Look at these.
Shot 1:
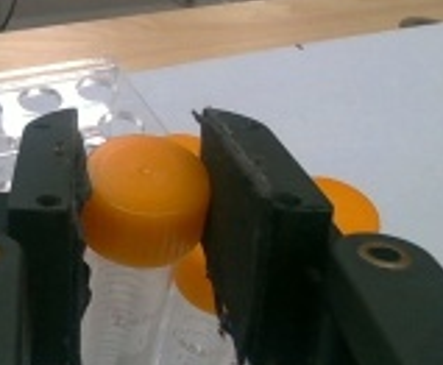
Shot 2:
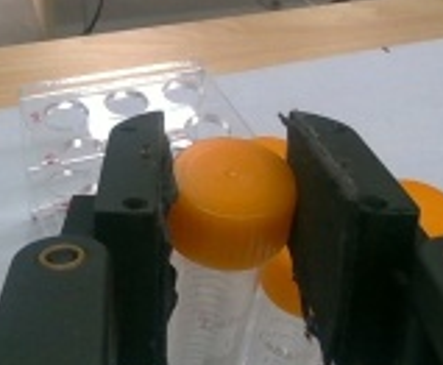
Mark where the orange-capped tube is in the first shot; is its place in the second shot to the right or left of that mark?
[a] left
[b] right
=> [b] right
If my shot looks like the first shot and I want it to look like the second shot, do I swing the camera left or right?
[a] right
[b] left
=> [b] left
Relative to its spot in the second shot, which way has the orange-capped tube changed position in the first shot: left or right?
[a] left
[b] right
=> [a] left
